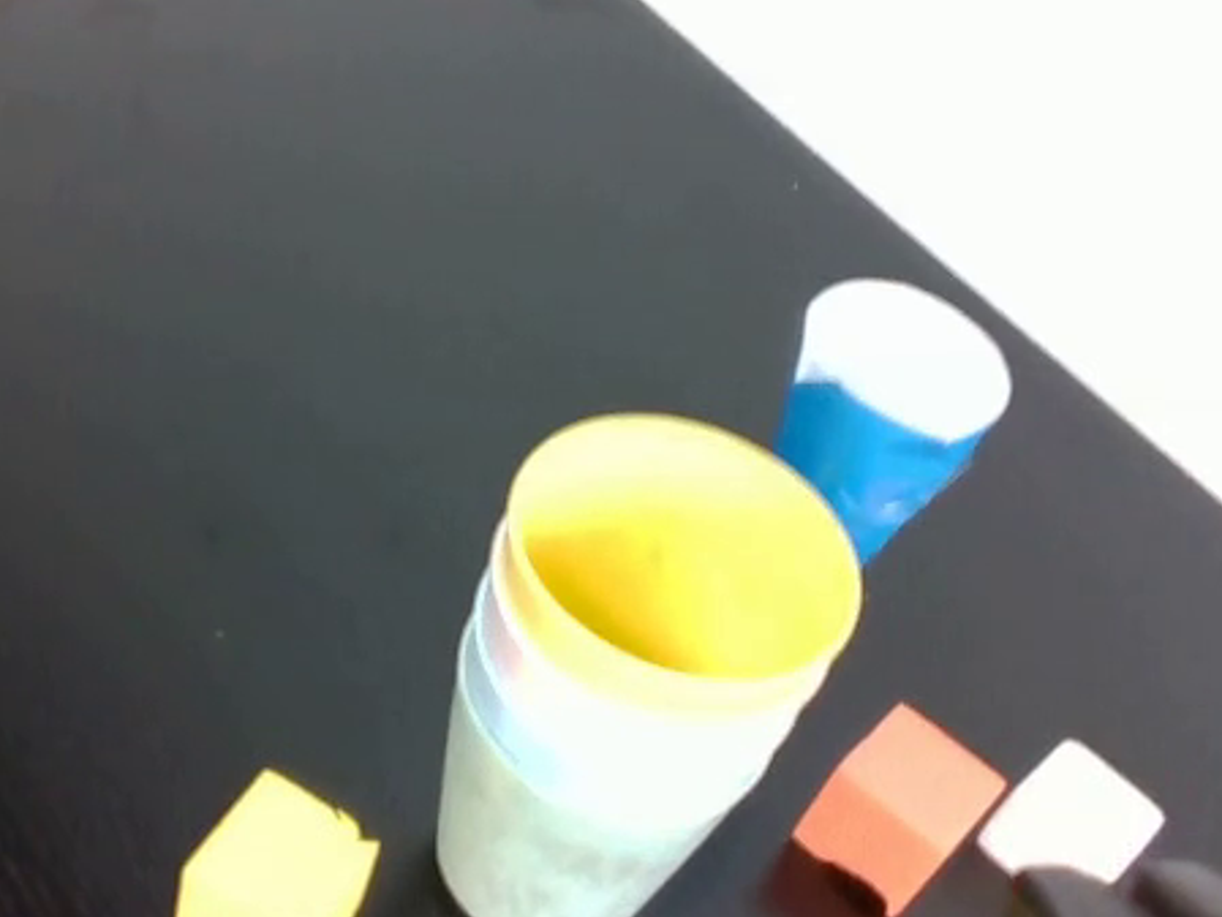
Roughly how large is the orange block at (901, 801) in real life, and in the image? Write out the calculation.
Real size ≈ 4.7 cm
Edge pixels: (845, 872), (953, 739)
Apparent size = √((953 − 845)² + (872 − 739)²) = 171 px
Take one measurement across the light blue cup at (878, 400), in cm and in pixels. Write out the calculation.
Real size ≈ 5.3 cm
Edge pixels: (806, 325), (953, 478)
Apparent size = √((953 − 806)² + (478 − 325)²) = 212 px
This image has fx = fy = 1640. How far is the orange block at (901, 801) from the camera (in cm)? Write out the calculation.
Distance from the camera = focal length × real size / apparent size = 1640 × 4.7 / 171 = 45.1 cm
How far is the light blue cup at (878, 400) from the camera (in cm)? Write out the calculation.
Distance from the camera = focal length × real size / apparent size = 1640 × 5.3 / 212 = 41.0 cm
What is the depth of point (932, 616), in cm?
51.8
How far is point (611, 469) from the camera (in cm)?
36.8
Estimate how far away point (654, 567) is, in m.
0.384
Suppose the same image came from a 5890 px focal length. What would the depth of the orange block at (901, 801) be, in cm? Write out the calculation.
Distance from the camera = focal length × real size / apparent size = 5890 × 4.7 / 171 = 161.9 cm
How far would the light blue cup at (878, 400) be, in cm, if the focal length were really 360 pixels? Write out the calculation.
Distance from the camera = focal length × real size / apparent size = 360 × 5.3 / 212 = 9.0 cm
